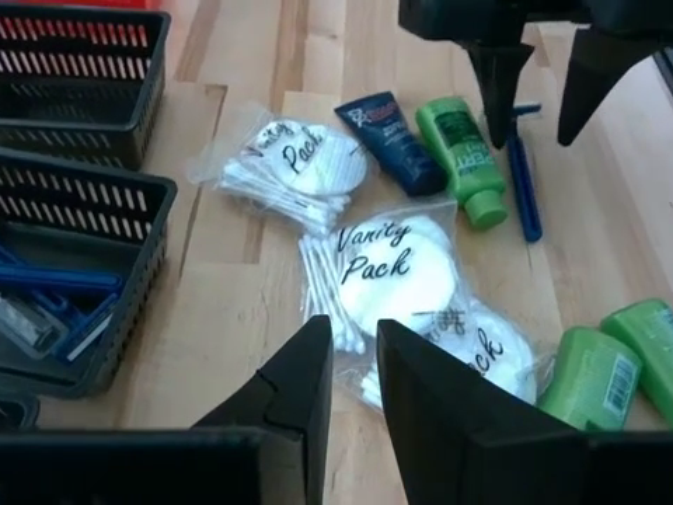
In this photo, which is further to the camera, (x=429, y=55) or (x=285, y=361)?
(x=429, y=55)

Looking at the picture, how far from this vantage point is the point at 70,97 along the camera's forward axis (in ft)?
1.045

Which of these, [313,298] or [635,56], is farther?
[635,56]

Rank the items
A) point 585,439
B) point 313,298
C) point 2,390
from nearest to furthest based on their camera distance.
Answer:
point 585,439 < point 2,390 < point 313,298

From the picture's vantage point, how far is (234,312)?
249 millimetres

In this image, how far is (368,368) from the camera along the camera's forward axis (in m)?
0.226

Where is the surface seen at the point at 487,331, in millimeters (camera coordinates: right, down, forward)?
(73, 38, 223)

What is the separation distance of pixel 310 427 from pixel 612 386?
21.2cm

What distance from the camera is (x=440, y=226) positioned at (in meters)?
0.254

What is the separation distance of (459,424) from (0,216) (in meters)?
0.296

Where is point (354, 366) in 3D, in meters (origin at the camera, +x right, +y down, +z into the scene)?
(0.008, 0.057, 0.227)

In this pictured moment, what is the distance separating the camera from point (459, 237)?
290 millimetres

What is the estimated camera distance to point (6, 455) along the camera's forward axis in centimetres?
3.4

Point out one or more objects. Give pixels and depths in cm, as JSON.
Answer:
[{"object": "dark blue tube", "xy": [393, 140], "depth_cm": 29.7}, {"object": "white cotton swab packs", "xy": [387, 267], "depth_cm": 23.4}]

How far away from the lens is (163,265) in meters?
0.259

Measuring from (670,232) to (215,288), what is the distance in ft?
0.974

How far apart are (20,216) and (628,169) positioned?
407 mm

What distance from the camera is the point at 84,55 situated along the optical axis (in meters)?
0.313
